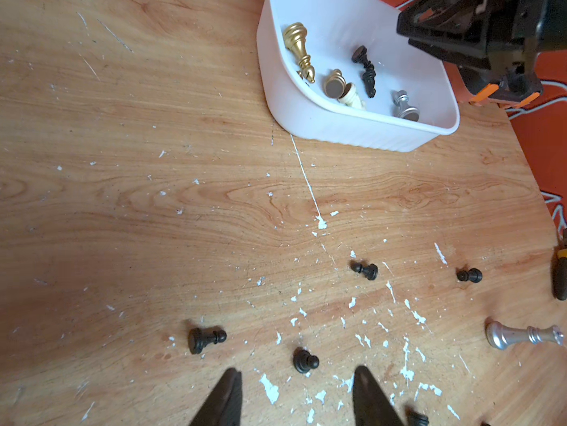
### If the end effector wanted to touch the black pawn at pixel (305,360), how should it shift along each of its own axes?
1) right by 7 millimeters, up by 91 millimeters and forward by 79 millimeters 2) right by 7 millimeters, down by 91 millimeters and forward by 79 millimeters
2

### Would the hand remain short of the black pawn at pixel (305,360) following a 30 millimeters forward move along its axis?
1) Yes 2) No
1

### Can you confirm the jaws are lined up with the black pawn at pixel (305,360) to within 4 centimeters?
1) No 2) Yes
1

